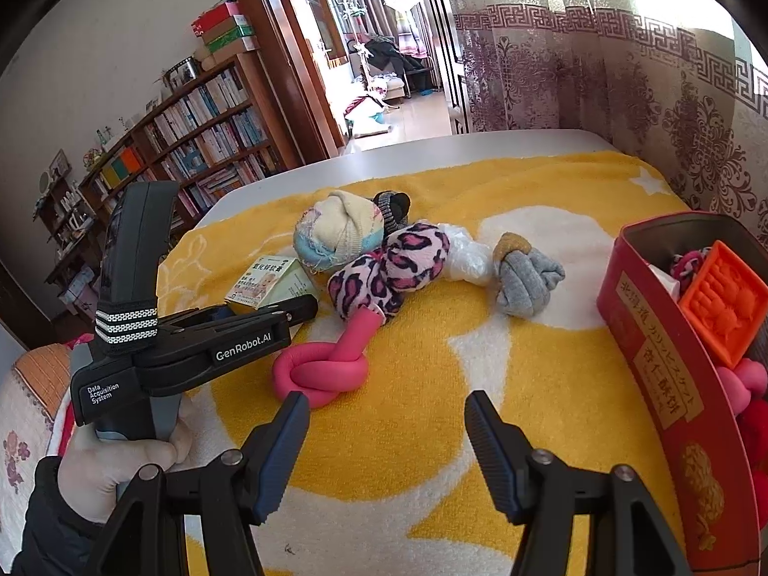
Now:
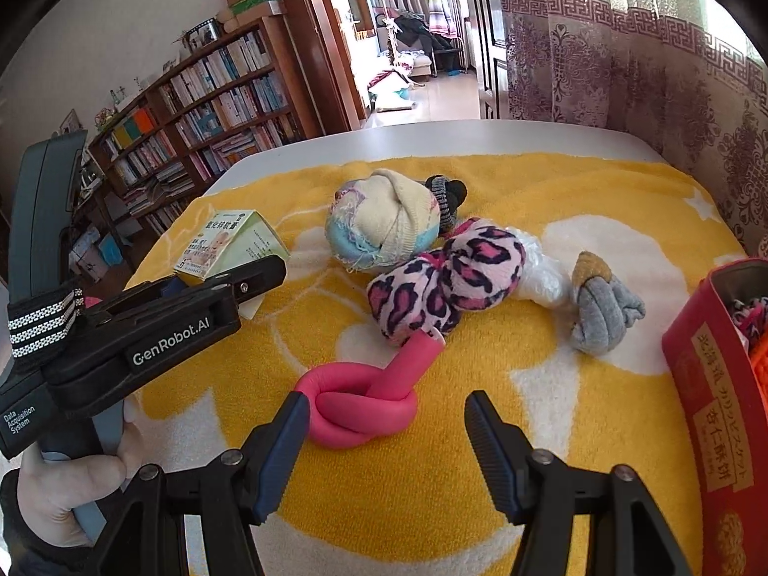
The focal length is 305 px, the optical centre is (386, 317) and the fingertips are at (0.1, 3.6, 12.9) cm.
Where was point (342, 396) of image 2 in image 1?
[307, 364]
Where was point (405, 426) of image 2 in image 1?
[359, 386]
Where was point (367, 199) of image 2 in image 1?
[322, 215]
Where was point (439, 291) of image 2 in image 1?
[379, 277]
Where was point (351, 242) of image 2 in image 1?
[311, 249]
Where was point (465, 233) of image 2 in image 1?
[398, 231]
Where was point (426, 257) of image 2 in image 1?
[370, 254]
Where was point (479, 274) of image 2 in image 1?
[406, 259]
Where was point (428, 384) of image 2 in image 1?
[379, 353]
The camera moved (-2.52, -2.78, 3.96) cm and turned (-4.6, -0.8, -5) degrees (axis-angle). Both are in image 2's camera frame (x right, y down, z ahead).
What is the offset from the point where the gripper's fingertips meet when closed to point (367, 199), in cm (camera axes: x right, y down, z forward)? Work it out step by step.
Same point in image 1: (322, 215)
Lens distortion: too large to triangulate
Depth by eye ≈ 16.0 cm
Right of the camera ≈ -1.1 cm
Down from the camera ≈ -6.5 cm
From the fingertips = (right, down, depth) − fingertips = (-1.1, -6.5, 16.0) − (0.1, 3.6, 12.9) = (-1.2, -10.1, 3.1) cm
If I closed now, would that point be between the fingertips? no
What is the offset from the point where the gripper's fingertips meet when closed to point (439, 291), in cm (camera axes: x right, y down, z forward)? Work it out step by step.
Same point in image 1: (379, 277)
Lens distortion: small
Without the rotation = (379, 277) rotated by (4.6, 0.8, 5) degrees = (388, 252)
Disparity in x = 388 − 439 = -51 px
Pixels from centre = 388 − 386 = 2 px
Depth = (focal length × move right − pixels from centre × move ahead) / disparity = (305 × (-2.52) − 2 × 3.96) / (-51) = (-768.6 − 7.92) / (-51) = -776.52 / (-51) = 15.2 cm
Right of the camera = (x − centre x) × depth / focal length = (439 − 386) × 15.2 / 305 = 2.6 cm
Down from the camera = (y − centre y) × depth / focal length = (291 − 317) × 15.2 / 305 = -1.3 cm
From the fingertips = (right, down, depth) − fingertips = (2.6, -1.3, 15.2) − (0.1, 3.6, 12.9) = (2.5, -4.9, 2.3) cm
If I closed now, would that point be between the fingertips? no
